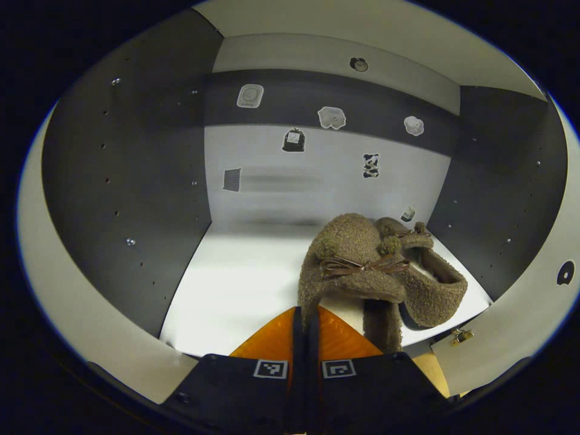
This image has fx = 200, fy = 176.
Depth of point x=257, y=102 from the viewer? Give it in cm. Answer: Roughly 26.5 centimeters
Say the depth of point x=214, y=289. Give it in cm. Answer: Roughly 22.9 centimeters
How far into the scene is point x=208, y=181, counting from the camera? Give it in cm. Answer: Roughly 33.8 centimeters
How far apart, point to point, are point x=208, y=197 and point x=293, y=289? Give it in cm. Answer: Roughly 25.2 centimeters
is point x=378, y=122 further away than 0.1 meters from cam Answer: Yes
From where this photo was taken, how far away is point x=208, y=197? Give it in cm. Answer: Roughly 35.6 centimeters
